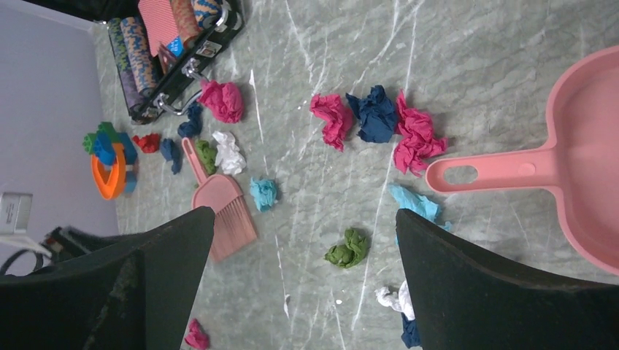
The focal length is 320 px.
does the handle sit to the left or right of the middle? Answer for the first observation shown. right
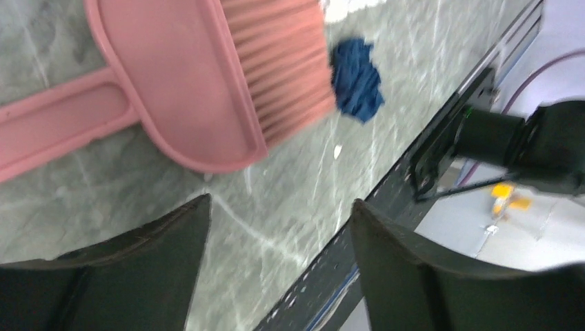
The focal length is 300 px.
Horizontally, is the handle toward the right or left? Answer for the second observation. left
